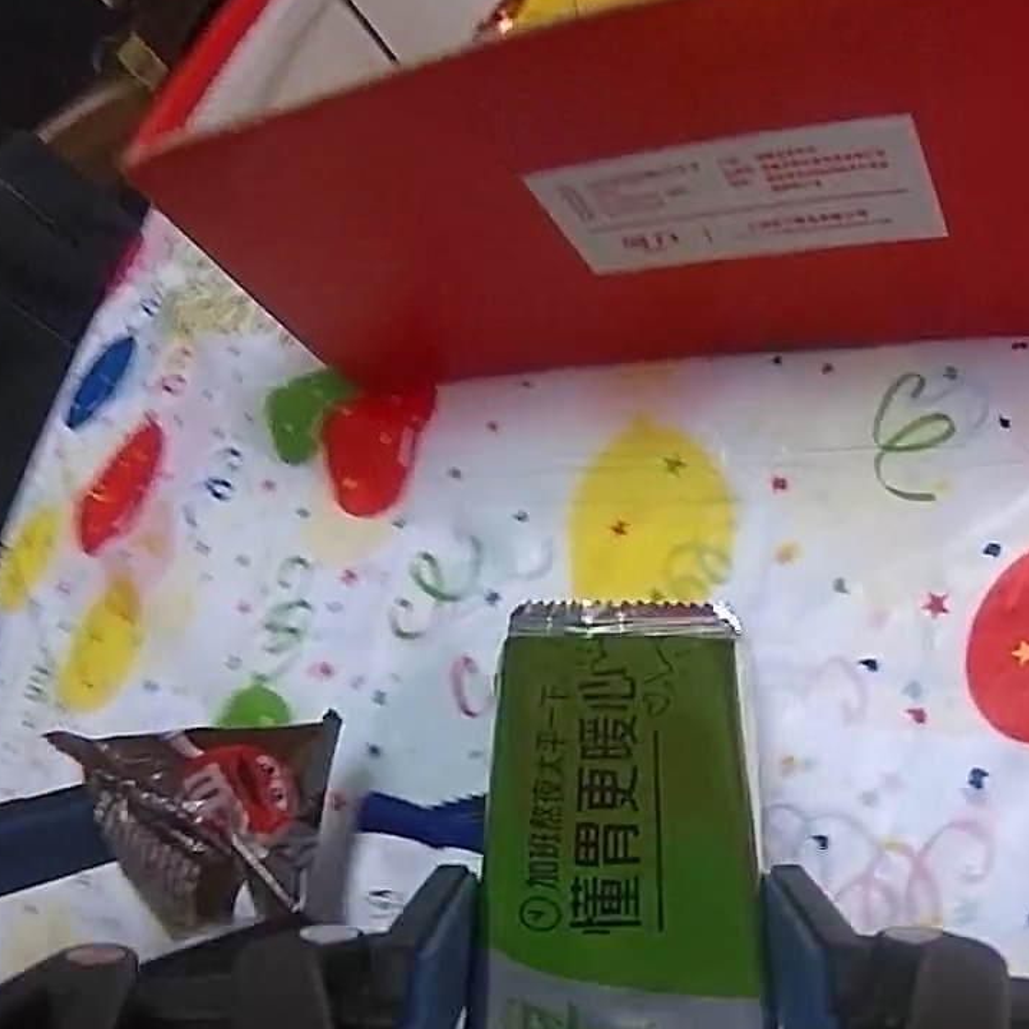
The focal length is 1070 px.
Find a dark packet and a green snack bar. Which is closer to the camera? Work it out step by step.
Dark packet: at (210, 813), depth ≈ 19.2 cm
Green snack bar: at (616, 1006), depth ≈ 12.8 cm
Compare the depths: 12.8 < 19.2
Answer: green snack bar
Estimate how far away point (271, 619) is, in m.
0.292
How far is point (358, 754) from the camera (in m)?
0.260
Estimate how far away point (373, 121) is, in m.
0.192
